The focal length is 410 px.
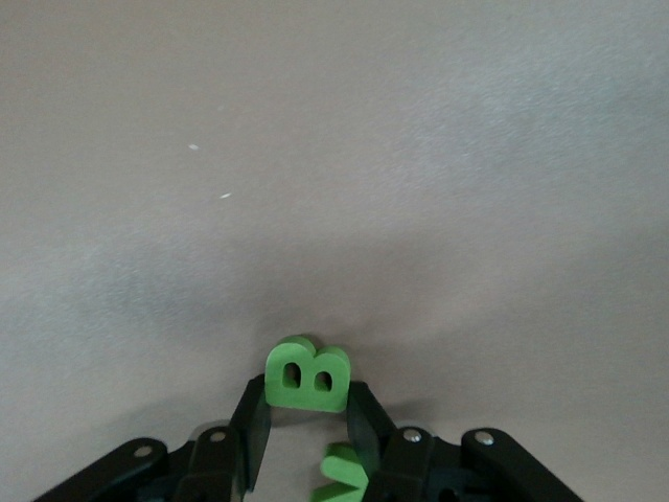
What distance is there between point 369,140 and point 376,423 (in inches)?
3.74

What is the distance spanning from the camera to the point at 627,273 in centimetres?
14.3

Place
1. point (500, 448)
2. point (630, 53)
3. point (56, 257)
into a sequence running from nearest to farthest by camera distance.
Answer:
point (500, 448)
point (630, 53)
point (56, 257)

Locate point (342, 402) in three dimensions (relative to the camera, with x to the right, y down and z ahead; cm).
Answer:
(0.2, 5.4, 14.5)

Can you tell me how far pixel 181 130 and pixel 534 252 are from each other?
5.42 inches

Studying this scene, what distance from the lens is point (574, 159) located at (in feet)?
0.463

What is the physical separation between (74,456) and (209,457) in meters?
0.105

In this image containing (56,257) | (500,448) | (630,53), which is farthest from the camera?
(56,257)

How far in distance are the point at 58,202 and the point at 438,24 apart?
0.520ft

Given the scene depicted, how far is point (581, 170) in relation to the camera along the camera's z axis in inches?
5.56

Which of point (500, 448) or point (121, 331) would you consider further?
point (121, 331)

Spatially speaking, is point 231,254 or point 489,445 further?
point 231,254

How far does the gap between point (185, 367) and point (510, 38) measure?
17.1cm

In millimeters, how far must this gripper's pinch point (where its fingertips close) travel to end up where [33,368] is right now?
115

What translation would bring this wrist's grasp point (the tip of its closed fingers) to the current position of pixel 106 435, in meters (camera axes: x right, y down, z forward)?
(-0.085, 0.016, 0.002)

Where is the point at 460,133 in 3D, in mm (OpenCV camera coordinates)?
(44, -42, 143)

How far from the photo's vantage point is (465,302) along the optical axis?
149mm

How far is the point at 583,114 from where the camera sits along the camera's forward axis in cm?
14.0

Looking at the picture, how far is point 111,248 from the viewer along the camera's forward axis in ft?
0.518

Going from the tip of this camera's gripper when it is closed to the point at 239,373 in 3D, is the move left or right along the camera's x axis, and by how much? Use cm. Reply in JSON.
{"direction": "left", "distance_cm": 2.7}

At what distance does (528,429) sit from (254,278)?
4.65 inches

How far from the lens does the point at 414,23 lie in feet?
0.463

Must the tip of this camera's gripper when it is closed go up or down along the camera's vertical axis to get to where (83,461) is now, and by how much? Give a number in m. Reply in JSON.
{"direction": "down", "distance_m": 0.028}

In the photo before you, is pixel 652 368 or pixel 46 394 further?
pixel 46 394

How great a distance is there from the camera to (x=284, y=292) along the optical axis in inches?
6.05

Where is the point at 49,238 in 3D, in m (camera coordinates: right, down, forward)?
(-0.115, -0.005, 0.160)

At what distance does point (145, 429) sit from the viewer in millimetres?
164
